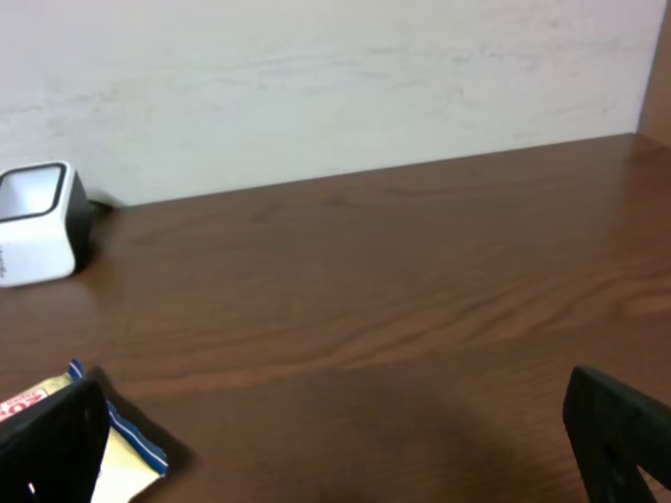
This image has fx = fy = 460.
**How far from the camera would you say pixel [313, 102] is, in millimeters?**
About 564 mm

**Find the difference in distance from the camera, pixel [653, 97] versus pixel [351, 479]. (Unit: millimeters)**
About 365 mm

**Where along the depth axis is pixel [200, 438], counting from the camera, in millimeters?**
About 281 mm

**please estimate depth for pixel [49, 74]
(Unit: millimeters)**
About 502 mm

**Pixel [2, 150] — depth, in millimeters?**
About 534 mm

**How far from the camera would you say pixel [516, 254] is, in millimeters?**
About 419 mm

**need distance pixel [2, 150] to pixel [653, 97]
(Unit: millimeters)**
About 840 mm

